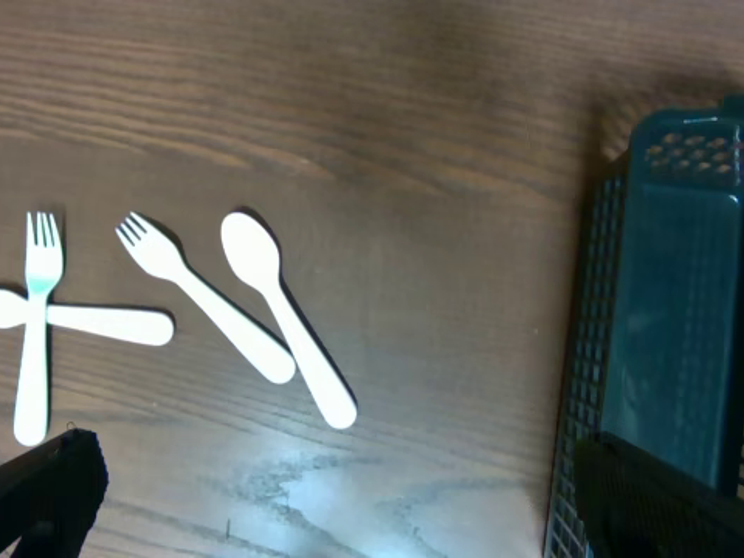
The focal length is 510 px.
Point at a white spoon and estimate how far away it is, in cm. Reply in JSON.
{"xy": [250, 247], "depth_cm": 34.4}
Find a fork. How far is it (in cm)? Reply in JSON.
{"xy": [42, 264], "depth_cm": 35.2}
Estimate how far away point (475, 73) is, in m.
0.348
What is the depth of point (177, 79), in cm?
36.1
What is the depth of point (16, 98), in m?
0.367
